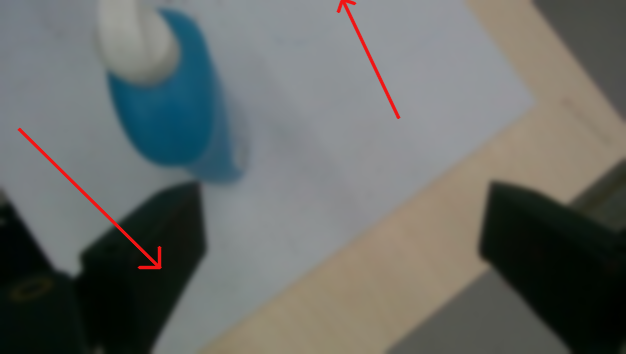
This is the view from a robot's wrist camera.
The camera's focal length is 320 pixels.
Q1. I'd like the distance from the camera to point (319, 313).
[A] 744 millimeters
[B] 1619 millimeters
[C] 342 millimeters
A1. C

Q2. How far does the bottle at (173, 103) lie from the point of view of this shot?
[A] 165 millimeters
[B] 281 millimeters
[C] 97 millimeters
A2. A

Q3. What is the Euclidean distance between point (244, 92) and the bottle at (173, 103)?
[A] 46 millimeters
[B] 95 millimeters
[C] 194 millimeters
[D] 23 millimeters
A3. C

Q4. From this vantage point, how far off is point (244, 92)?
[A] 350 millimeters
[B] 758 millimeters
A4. A

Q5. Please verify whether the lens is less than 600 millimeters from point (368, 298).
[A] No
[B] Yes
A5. B

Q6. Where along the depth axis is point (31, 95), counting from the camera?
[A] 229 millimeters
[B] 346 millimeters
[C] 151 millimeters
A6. B

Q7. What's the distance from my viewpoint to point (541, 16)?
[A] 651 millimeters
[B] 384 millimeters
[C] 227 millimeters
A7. B

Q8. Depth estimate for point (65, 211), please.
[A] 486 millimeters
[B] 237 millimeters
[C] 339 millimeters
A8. C

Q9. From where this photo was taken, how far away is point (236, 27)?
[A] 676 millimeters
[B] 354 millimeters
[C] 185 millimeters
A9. B

